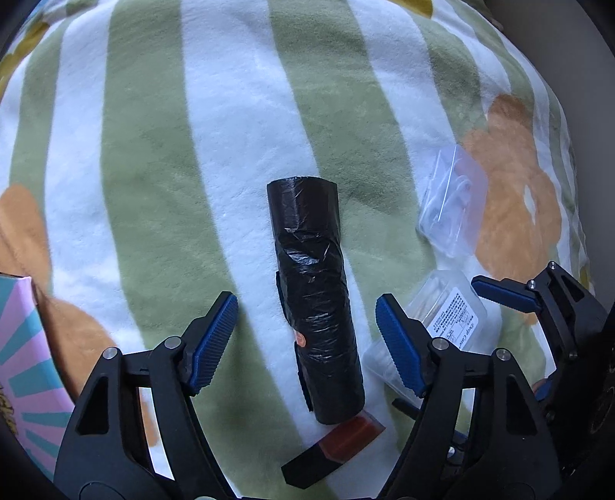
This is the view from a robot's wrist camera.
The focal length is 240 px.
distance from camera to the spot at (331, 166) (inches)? 5.7 inches
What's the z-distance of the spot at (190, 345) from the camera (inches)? 2.9 inches
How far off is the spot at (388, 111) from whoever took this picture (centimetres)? 15.3 centimetres
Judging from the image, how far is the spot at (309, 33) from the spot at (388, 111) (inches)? 3.5 inches
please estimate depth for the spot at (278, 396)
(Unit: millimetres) 122 millimetres
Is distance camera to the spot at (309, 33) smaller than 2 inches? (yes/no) no
